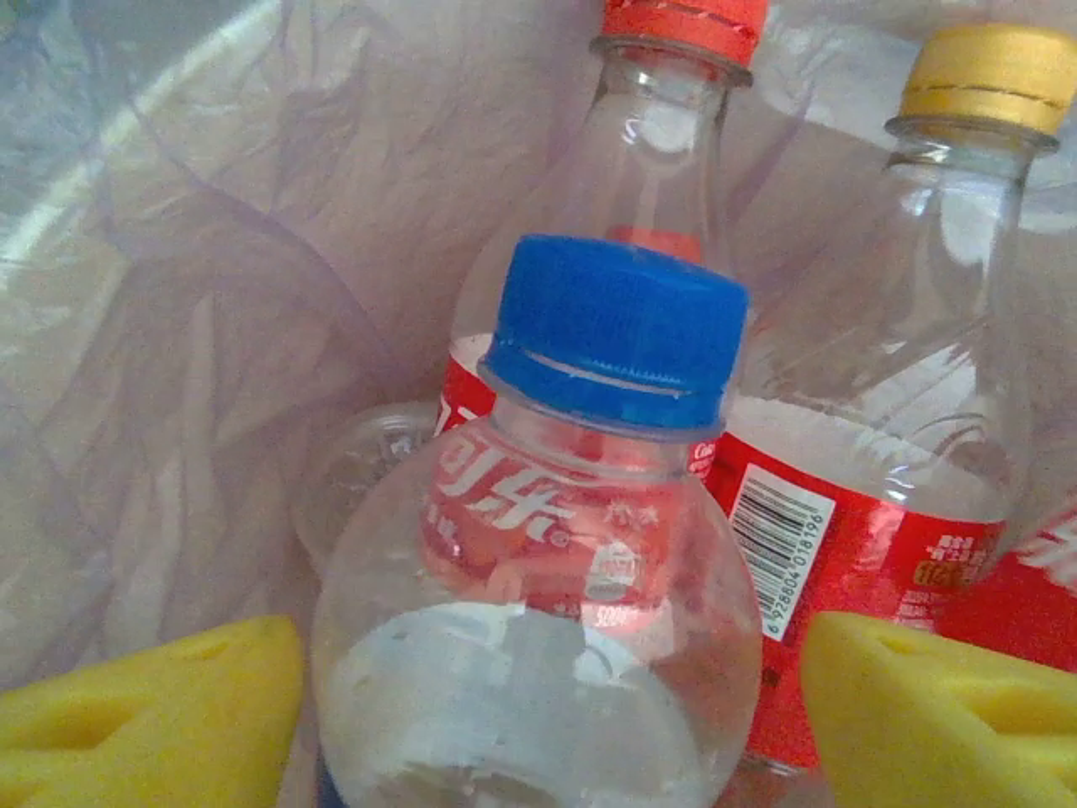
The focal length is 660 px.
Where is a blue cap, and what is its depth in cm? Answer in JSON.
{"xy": [618, 335], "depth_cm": 9.2}
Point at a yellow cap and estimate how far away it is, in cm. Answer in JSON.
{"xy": [997, 71], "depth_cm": 12.9}
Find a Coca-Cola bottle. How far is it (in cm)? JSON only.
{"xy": [869, 472], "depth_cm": 13.5}
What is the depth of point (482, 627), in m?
0.084
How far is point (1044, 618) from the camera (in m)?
0.117
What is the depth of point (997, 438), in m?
0.138
